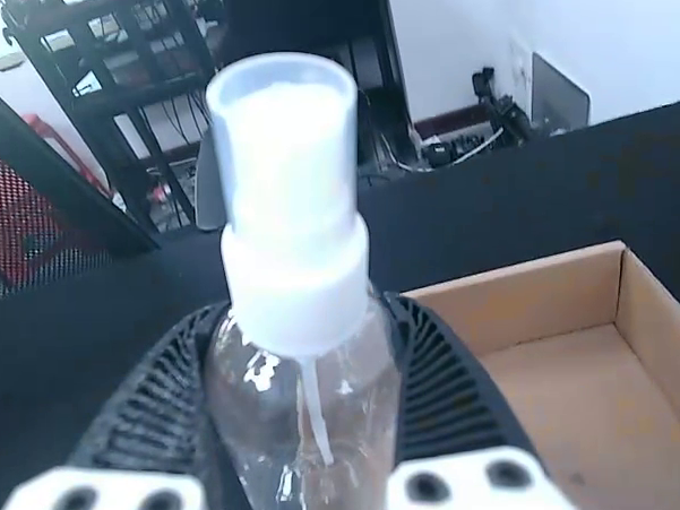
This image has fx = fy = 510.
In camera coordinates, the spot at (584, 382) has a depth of 0.238 m.
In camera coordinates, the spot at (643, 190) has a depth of 0.314 m.
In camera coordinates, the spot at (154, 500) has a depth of 0.076 m.
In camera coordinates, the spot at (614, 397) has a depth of 0.230 m.
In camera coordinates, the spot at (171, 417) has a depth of 0.094 m.
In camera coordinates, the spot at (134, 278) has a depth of 0.394 m.
